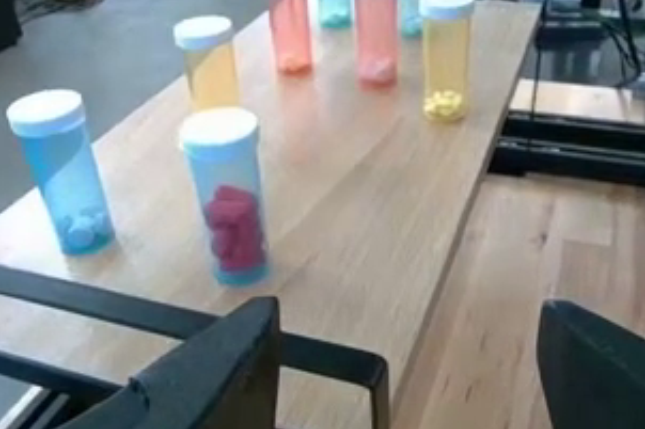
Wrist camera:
direct distance the blue-filled bottle at (x=48, y=118)–the yellow bottle at (x=206, y=33):
9.0 centimeters
the blue-filled bottle at (x=48, y=118)_width:
2.2 centimeters
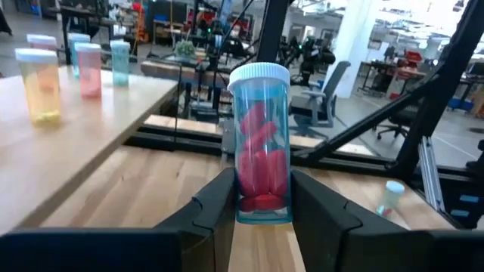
direct distance the blue bottle at (x=259, y=87)–the white cap at (x=27, y=55):
20.5 centimeters
the blue bottle at (x=259, y=87)_width:
2.1 centimeters
